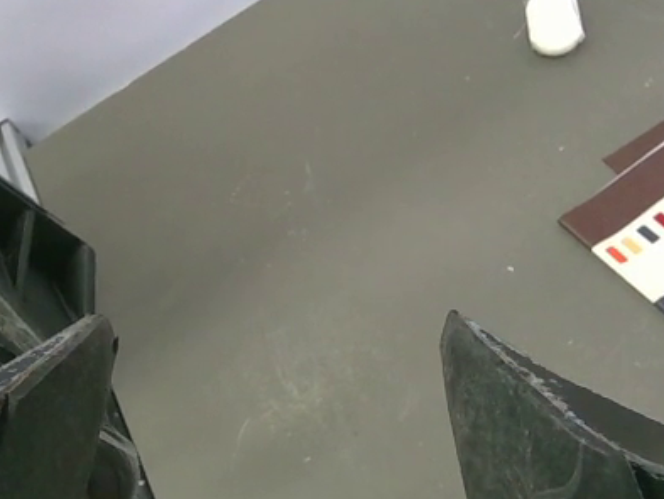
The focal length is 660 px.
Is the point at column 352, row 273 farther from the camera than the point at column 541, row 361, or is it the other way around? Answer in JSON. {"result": "point at column 352, row 273"}
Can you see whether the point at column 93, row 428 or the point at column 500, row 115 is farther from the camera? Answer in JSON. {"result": "point at column 500, row 115"}
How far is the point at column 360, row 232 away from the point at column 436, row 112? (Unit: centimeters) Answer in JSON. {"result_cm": 12}
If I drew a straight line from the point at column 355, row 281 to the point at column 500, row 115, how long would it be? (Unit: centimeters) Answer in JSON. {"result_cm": 18}
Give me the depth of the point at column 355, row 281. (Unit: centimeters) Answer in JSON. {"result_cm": 48}
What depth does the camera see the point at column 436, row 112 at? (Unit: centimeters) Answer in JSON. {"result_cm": 54}
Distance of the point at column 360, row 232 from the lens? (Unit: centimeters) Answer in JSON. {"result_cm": 50}
